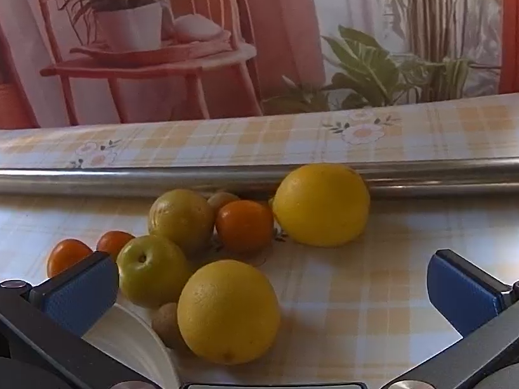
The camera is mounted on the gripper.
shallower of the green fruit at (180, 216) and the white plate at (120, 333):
the white plate
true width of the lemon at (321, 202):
62 millimeters
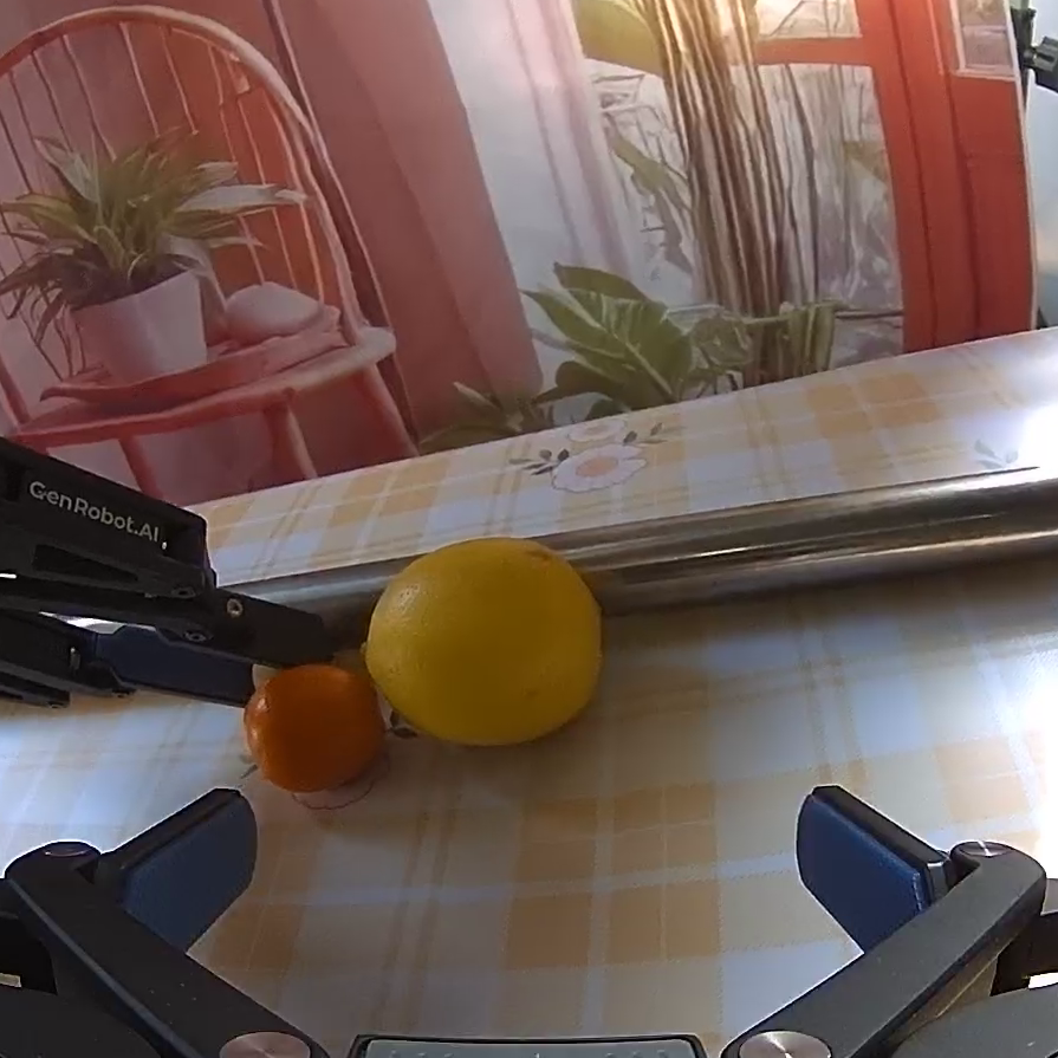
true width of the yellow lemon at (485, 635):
61 millimeters
